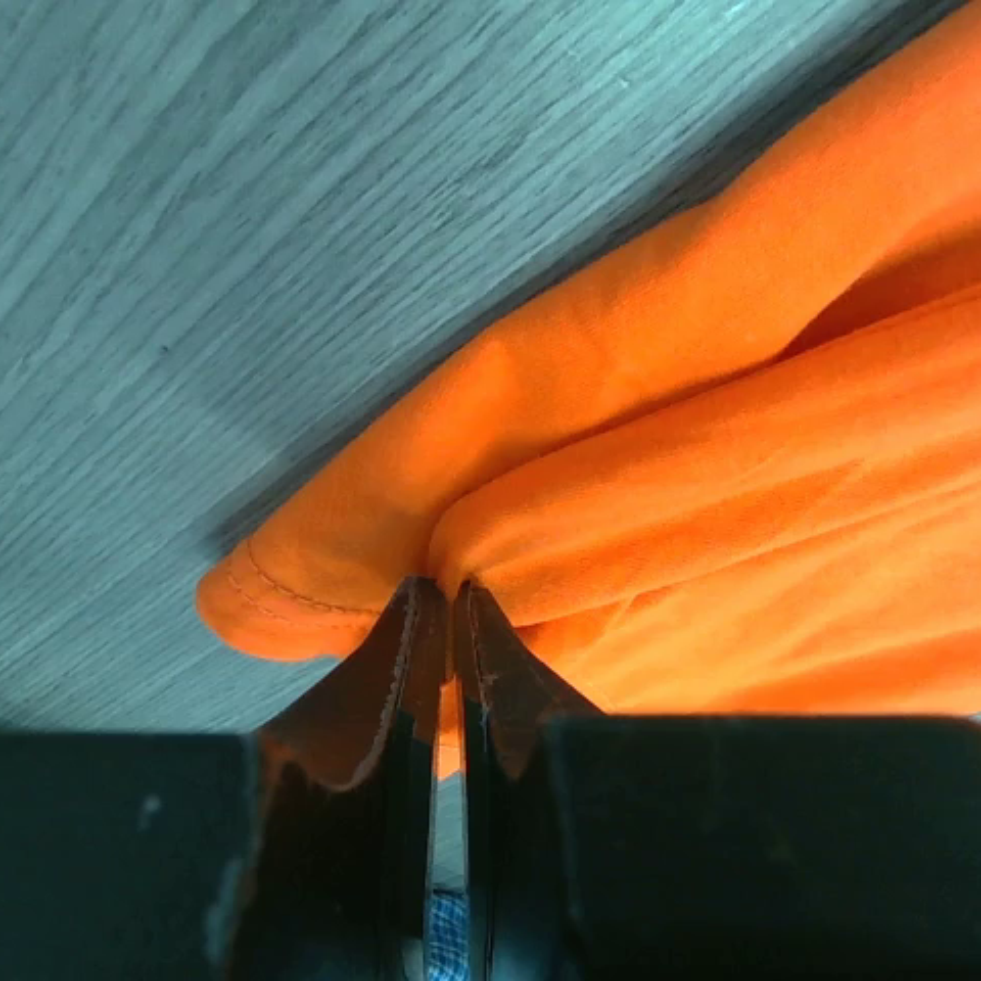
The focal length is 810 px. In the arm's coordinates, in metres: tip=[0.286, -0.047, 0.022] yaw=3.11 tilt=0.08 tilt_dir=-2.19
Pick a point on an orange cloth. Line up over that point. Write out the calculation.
Orange cloth: pixel (785, 460)
Spot straight below the gripper: (443, 544)
Gap right in the image ≈ 0.057 m
Gap up in the image ≈ 0.028 m
Image right, in the arm's axes = (cos(yaw), sin(yaw)) = (cos(3.11), sin(3.11)) = (-1.000, 0.032)
Image up, in the arm's axes = (-sin(yaw), cos(yaw)) = (-0.032, -1.000)
Move = gap right × image right + gap up × image up = 0.057 × (-1.000, 0.032) + 0.028 × (-0.032, -1.000) = (-0.058, -0.026) m
Goal = tip + move = (0.286, -0.047) + (-0.058, -0.026) = (0.228, -0.073) m
Distance to move = √((-0.058)² + (-0.026)²) = 0.064 m
Lined up before moving (within 0.02 m)? 0.064 ≥ 0.02, so no
